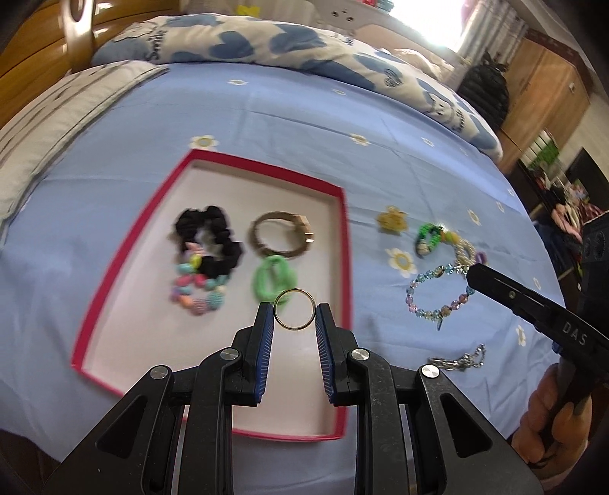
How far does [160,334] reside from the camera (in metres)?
0.163

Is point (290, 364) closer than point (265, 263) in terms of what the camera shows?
Yes

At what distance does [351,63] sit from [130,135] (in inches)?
29.41

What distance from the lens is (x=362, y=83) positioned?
667 mm

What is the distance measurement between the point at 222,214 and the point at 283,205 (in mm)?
87

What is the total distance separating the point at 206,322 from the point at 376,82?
35.80 inches

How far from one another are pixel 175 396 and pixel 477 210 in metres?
0.667

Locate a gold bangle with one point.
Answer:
(280, 234)

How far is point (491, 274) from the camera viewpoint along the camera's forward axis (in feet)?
0.403

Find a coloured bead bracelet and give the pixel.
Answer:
(200, 291)

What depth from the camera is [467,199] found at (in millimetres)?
474

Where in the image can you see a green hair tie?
(272, 282)

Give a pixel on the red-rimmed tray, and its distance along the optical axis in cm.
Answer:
(345, 244), 24.9 cm

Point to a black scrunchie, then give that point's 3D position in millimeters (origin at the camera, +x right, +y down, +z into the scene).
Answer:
(213,240), at (-78, -10, 219)

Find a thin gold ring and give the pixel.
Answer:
[295,325]

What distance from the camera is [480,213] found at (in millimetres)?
464

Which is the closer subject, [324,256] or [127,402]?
[127,402]

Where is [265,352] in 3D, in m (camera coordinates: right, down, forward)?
(-0.012, 0.042, 0.091)

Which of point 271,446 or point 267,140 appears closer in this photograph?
point 271,446

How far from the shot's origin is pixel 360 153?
0.416m

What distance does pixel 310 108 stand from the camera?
1.572 feet

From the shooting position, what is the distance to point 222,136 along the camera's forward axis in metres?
0.338

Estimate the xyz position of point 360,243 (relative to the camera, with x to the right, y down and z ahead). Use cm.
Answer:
(8.3, -1.0, 28.7)
